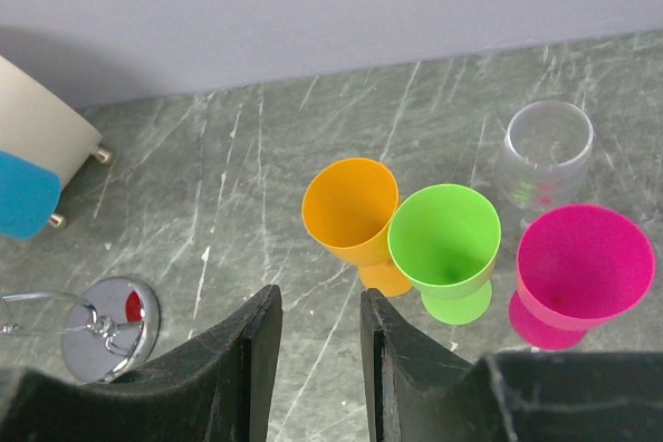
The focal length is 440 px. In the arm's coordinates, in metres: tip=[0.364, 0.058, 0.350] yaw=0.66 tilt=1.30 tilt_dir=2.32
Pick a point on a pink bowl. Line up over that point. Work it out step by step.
Pink bowl: pixel (586, 258)
Where the gripper would land: (438, 383)
Offset right in the image ≈ 0.133 m
Offset up in the image ≈ 0.078 m
Image right, in the arm's axes = (cos(yaw), sin(yaw)) = (cos(0.66), sin(0.66)) = (0.790, 0.613)
Image up, in the arm's axes = (-sin(yaw), cos(yaw)) = (-0.613, 0.790)
Move = offset right · image right + offset up · image up = 0.133 · (0.790, 0.613) + 0.078 · (-0.613, 0.790) = (0.057, 0.143) m
Target = tip + move = (0.364, 0.058) + (0.057, 0.143) = (0.421, 0.201) m
Distance to move = √(0.057² + 0.143²) = 0.154 m
Lined up already (within 0.02 m)? 0.154 ≥ 0.02, so no
